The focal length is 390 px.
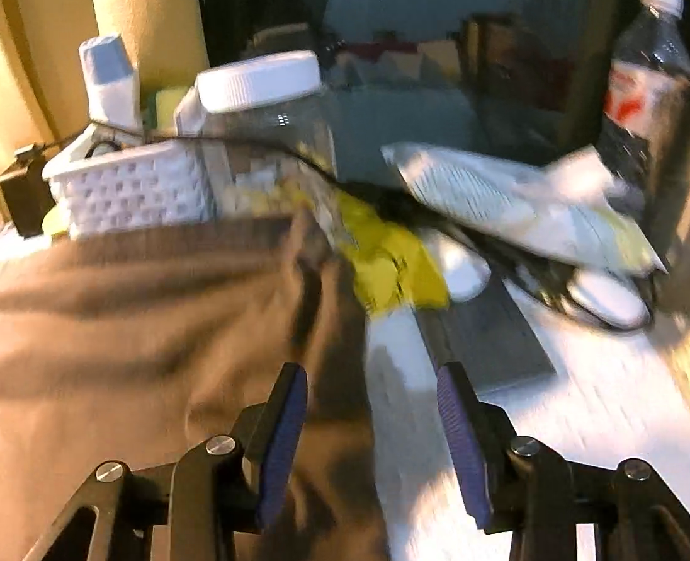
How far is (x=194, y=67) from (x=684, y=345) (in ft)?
1.183

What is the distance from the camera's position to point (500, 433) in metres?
0.078

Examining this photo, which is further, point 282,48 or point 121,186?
point 282,48

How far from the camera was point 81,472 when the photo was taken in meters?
0.140

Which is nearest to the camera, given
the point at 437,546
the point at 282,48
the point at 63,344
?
the point at 437,546

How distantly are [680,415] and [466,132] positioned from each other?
44.3 cm

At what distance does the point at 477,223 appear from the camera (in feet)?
0.635

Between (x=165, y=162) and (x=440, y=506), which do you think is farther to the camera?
(x=165, y=162)

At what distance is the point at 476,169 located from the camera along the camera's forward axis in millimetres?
198

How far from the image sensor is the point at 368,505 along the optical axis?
139 millimetres

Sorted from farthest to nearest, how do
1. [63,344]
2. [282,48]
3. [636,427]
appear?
1. [282,48]
2. [63,344]
3. [636,427]

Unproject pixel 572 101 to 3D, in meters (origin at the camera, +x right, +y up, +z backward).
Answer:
(0.315, 0.251, -0.433)

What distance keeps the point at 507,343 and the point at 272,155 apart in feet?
0.533

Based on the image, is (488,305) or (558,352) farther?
(488,305)

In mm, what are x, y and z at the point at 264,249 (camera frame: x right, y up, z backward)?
(-41, 16, -195)

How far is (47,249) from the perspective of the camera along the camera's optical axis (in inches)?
7.88

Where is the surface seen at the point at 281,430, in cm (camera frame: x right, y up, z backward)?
(-1.6, -3.6, -8.8)

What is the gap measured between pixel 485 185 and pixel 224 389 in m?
0.158

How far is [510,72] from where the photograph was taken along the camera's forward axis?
0.425 metres

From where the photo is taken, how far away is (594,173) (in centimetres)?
17.8

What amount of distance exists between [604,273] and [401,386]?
0.150 metres

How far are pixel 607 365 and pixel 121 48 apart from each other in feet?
1.145

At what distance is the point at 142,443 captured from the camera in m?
0.156
